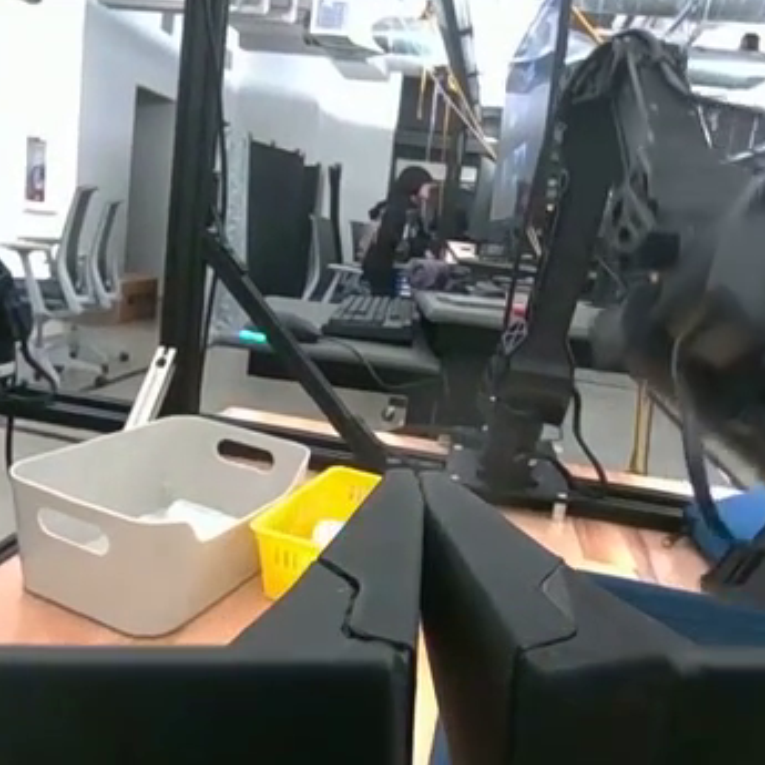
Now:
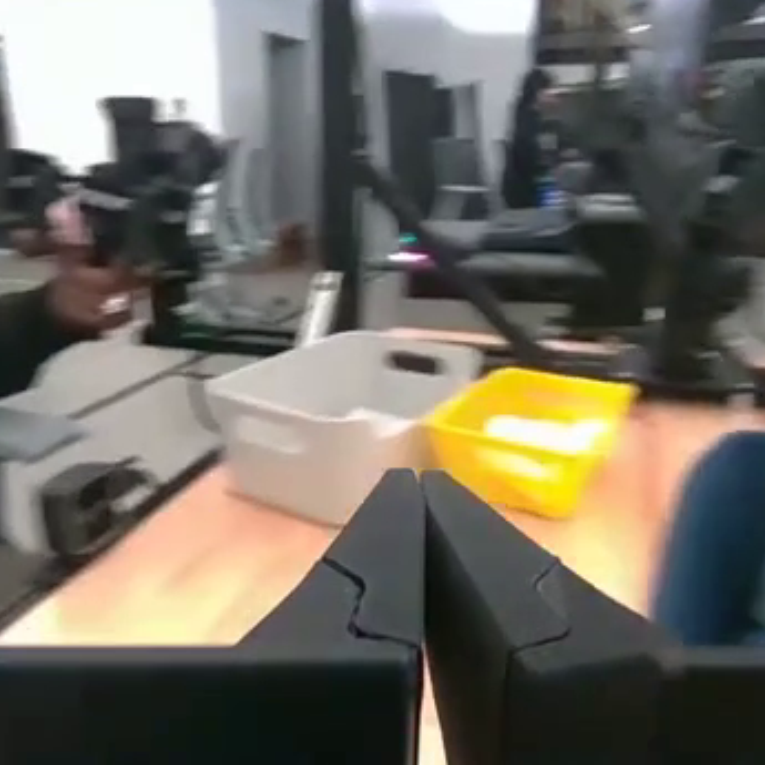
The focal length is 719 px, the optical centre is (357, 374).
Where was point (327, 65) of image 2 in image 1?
[184, 137]
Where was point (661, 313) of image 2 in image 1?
[491, 416]
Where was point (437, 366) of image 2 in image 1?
[270, 459]
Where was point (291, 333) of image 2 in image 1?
[121, 405]
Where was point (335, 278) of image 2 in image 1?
[170, 354]
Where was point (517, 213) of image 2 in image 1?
[367, 301]
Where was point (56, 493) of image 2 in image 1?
out of view
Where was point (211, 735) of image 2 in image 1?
on the gripper
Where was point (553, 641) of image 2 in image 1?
on the gripper
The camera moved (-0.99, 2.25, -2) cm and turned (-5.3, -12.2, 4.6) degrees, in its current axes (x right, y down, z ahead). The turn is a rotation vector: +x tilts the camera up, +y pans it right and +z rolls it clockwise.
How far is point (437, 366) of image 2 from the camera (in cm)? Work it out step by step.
Same point in image 1: (270, 459)
Lens distortion: small
Without the rotation = (270, 459) rotated by (5.3, 12.2, -4.6) degrees = (428, 392)
Parallax in y = 392 − 366 = 26 px
Pixels from centre = 392 − 374 = 18 px
Depth = (focal length × move down − pixels from centre × move ahead) ÷ parallax = (719 × 2.25 − 18 × (-2)) ÷ 26 = (1617.75 − (-36)) ÷ 26 = 1653.75 ÷ 26 = 63.6 cm
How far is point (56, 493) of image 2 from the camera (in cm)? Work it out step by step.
Same point in image 1: out of view, so can't triangulate
Depth ≈ 42.2 cm
